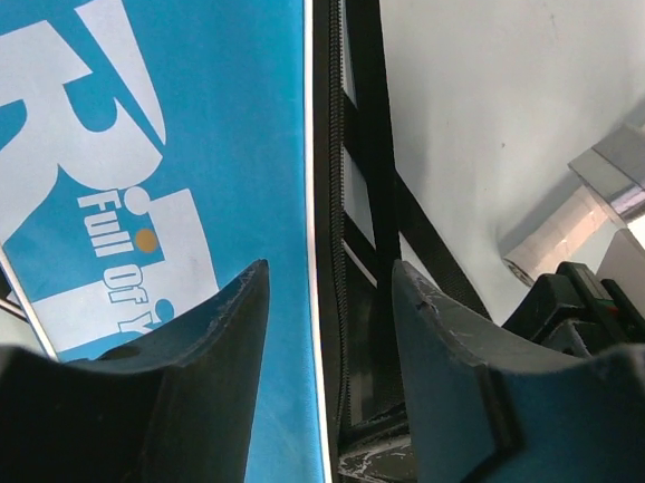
Teleop check — nudging the hand 12 centimetres forward, would it still be short of the white tube? Return a boolean.
False

Lateral shift needed to align the end effector with the white tube, in cm? A rough figure will do.
For the white tube: 13 centimetres right.

